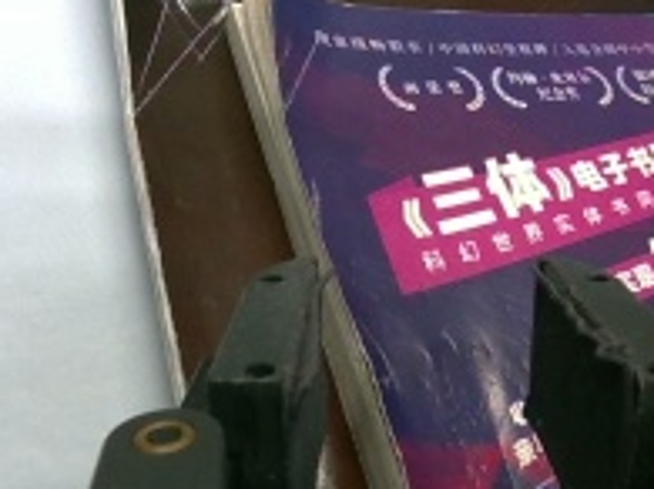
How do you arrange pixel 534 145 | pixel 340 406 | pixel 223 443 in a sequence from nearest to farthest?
1. pixel 223 443
2. pixel 340 406
3. pixel 534 145

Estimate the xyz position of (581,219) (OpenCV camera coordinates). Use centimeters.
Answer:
(6.1, -0.6, 17.0)

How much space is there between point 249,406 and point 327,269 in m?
0.07

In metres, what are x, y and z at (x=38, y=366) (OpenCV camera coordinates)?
(-0.051, 0.022, 0.132)

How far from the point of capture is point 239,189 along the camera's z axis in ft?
0.51

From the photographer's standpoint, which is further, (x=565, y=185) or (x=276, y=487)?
(x=565, y=185)

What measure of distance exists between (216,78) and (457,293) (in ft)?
0.24

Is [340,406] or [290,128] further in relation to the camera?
[290,128]

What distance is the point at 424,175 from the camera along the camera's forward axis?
16.3 centimetres

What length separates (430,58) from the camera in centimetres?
18.4

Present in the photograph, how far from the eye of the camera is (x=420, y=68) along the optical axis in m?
0.18

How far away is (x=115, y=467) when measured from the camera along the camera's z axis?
0.07 meters

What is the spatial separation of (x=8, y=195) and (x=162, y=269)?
0.116 ft

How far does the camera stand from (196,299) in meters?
0.14

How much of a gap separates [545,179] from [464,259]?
1.41 inches

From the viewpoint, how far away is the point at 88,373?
5.28 inches

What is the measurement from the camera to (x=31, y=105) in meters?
0.16

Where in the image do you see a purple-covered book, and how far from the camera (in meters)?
[602,199], 0.176 meters
